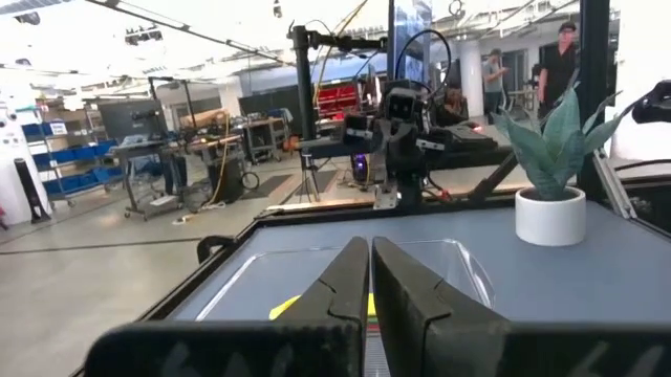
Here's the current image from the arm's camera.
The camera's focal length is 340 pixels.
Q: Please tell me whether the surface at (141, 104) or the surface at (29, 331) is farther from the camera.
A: the surface at (141, 104)
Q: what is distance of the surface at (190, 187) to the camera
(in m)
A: 4.70 meters
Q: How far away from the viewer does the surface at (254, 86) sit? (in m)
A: 5.40 meters
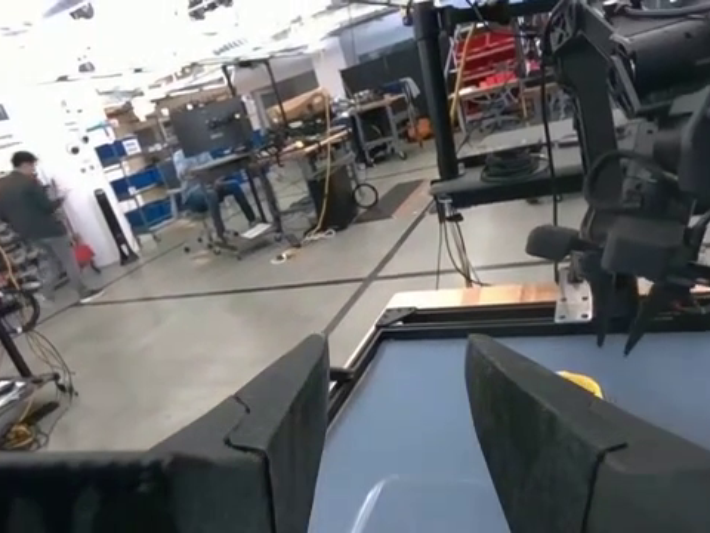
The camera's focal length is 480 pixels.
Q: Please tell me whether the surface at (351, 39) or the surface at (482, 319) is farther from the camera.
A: the surface at (351, 39)
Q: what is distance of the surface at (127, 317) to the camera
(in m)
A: 4.09 meters
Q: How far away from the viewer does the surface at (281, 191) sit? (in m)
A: 5.28 meters
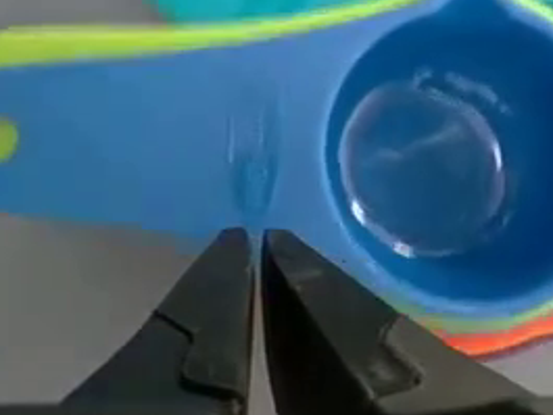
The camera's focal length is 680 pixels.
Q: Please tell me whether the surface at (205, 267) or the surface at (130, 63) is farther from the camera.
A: the surface at (130, 63)
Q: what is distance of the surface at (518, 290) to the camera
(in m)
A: 0.14 meters
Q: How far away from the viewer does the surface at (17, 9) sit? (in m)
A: 0.19 meters
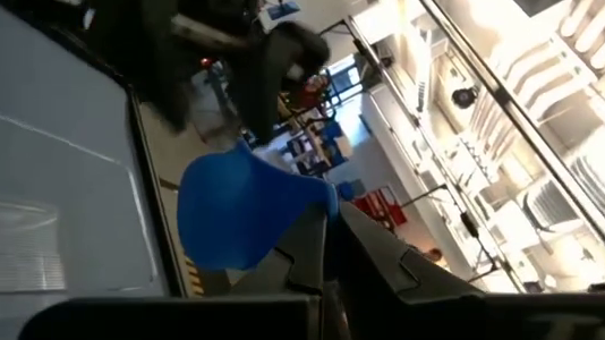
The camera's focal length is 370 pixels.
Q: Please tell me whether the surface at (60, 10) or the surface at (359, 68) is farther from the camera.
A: the surface at (359, 68)
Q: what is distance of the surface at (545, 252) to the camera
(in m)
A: 4.00 meters
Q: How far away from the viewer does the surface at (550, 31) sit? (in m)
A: 2.56 meters
